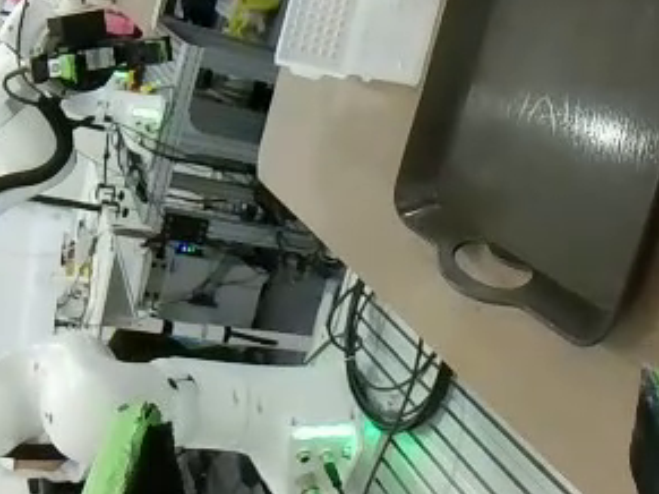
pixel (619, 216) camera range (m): 0.463
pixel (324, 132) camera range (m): 0.908
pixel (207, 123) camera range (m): 3.115
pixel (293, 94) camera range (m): 1.022
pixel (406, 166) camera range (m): 0.657
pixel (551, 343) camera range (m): 0.509
